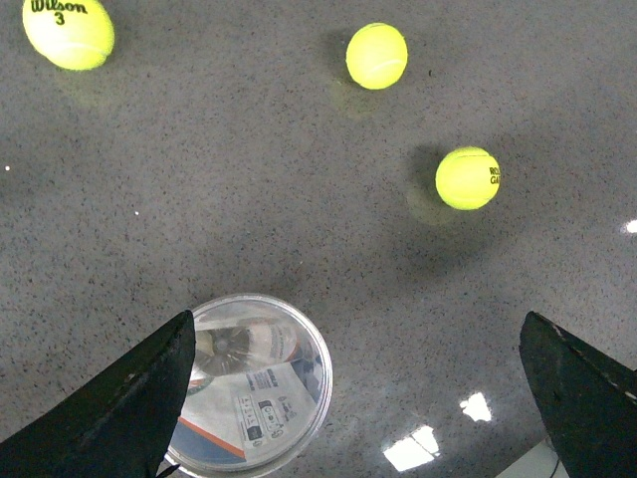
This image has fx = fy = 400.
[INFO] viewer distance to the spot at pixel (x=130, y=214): 36.2 centimetres.
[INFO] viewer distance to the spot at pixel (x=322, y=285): 39.2 centimetres.
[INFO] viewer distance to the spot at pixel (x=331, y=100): 44.5 centimetres.
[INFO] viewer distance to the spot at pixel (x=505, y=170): 48.1 centimetres.
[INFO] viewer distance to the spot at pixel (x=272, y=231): 39.1 centimetres.
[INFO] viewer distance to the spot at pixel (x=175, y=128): 39.3 centimetres.
